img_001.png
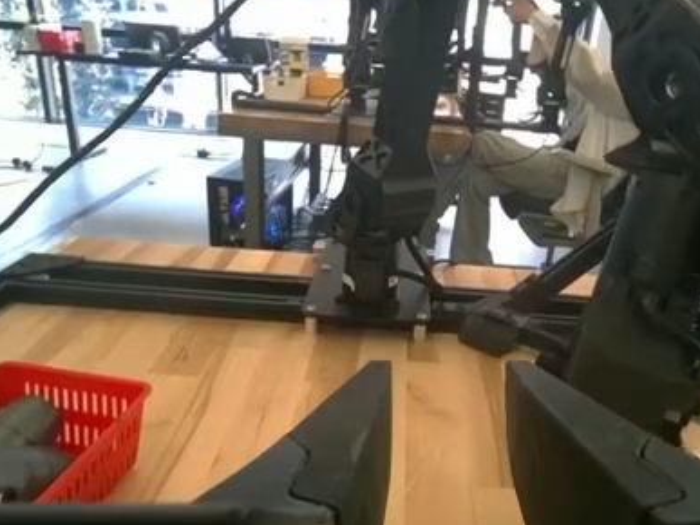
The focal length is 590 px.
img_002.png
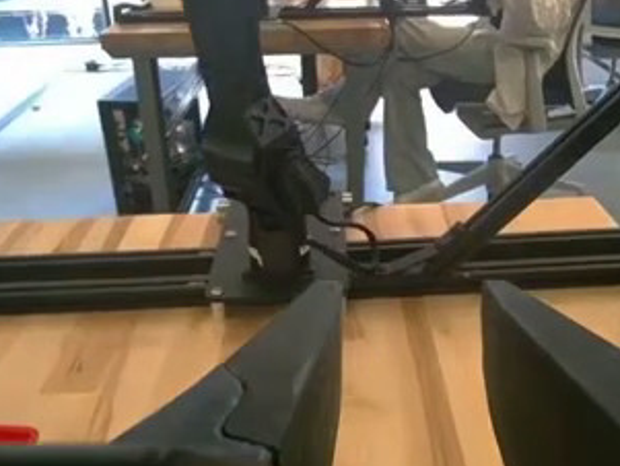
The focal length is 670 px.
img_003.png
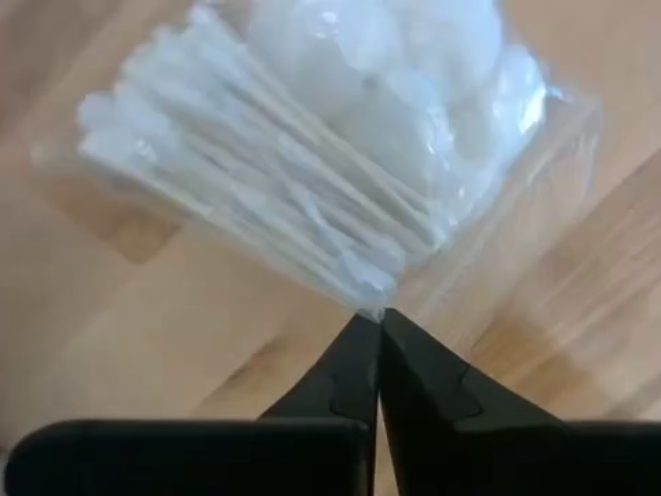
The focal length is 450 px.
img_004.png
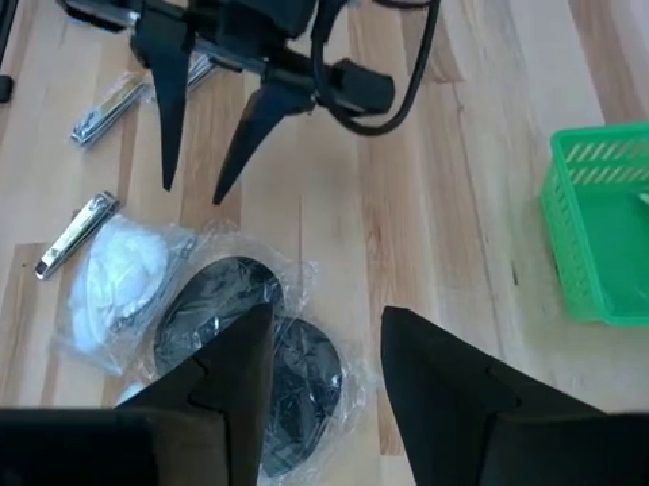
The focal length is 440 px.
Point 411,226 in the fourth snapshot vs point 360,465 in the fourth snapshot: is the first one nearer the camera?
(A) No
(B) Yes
(A) No
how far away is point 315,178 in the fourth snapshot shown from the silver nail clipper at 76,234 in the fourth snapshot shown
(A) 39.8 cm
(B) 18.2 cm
(B) 18.2 cm
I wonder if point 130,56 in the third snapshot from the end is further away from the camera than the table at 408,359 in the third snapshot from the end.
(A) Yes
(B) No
(A) Yes
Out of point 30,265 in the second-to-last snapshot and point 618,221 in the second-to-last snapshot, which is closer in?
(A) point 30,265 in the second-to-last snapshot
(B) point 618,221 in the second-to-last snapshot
(A) point 30,265 in the second-to-last snapshot
